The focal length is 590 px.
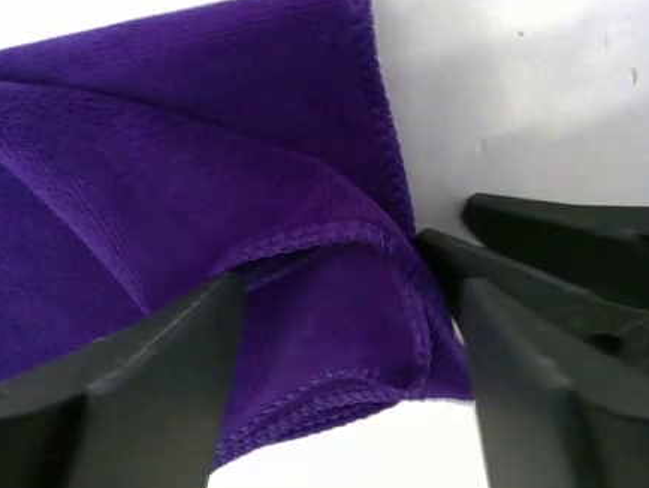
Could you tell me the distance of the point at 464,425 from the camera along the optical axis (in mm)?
264

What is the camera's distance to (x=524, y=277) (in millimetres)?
138

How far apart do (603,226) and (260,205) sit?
0.089 meters

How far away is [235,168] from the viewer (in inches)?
6.06

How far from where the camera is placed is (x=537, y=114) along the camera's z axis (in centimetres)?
18.7

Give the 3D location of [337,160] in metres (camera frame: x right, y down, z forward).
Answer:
(0.004, -0.023, 0.162)

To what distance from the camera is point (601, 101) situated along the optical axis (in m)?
0.189

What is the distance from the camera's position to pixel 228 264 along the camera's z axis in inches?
6.15

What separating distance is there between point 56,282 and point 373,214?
0.087m

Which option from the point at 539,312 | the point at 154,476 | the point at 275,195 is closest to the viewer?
the point at 154,476

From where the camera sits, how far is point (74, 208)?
150mm

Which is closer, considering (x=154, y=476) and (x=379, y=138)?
(x=154, y=476)

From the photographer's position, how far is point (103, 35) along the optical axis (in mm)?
144

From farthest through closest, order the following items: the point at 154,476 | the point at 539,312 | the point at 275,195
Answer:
1. the point at 275,195
2. the point at 539,312
3. the point at 154,476

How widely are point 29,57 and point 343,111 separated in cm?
7.6

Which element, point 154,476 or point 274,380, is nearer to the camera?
point 154,476

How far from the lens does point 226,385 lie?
141mm

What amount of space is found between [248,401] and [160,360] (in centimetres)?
7.8

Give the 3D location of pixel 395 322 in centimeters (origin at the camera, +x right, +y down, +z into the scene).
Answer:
(2.1, 2.3, 17.2)

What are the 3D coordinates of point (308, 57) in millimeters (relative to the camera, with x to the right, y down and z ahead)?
(-4, -48, 150)

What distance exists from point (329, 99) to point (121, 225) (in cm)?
6.2

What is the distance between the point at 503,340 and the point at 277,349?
80 millimetres
